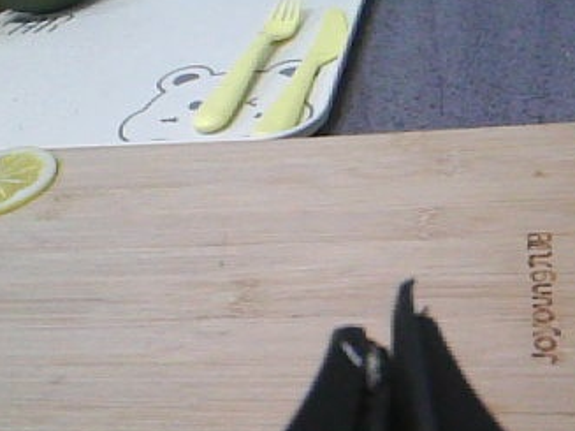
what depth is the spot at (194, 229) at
40.6 cm
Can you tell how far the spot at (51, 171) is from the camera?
46.4 cm
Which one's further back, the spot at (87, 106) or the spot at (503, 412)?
the spot at (87, 106)
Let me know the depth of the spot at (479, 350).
31.2 cm
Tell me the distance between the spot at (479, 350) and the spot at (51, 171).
25.4 cm
